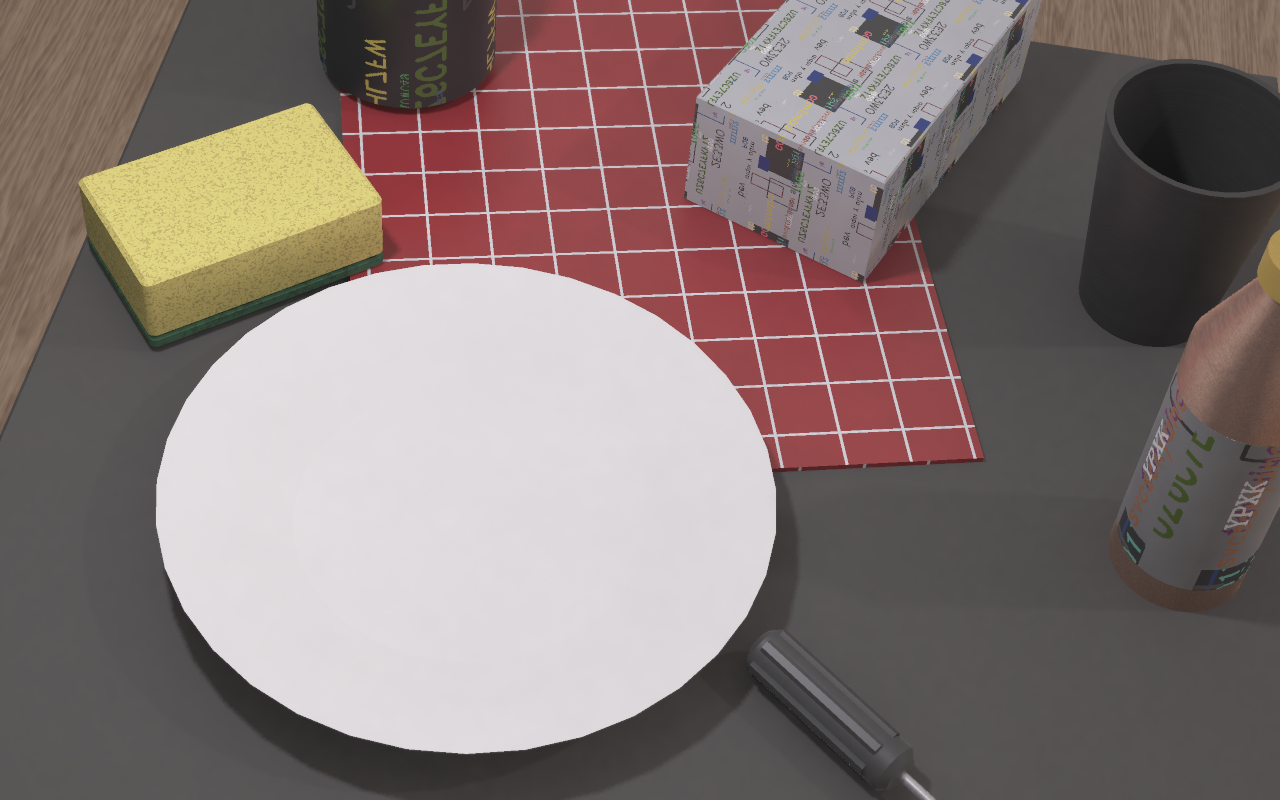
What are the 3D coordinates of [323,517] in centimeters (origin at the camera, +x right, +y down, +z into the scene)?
(-12.7, 4.7, 86.1)

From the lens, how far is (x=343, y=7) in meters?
0.98

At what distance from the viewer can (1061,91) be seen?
1.08m

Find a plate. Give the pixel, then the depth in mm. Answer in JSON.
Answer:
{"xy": [466, 508], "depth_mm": 870}

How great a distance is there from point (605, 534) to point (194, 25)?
370 millimetres

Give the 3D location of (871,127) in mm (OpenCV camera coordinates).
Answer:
(102, -120, 948)

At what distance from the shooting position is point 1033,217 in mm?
1016

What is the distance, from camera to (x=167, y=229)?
908mm

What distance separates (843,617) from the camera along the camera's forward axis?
857 millimetres

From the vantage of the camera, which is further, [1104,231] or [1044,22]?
[1044,22]

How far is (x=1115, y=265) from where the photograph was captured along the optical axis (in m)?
0.94

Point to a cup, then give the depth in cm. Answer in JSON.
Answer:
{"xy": [1168, 225], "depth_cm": 89.9}

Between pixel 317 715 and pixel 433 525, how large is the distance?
0.365 ft

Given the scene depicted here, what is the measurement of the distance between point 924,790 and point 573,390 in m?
0.23

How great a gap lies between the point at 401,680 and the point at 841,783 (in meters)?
0.17

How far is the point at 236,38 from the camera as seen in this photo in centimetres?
105.5

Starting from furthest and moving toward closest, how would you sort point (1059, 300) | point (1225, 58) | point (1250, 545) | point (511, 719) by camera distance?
point (1225, 58)
point (1059, 300)
point (1250, 545)
point (511, 719)

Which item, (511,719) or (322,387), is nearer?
(511,719)

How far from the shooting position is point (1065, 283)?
3.244 feet
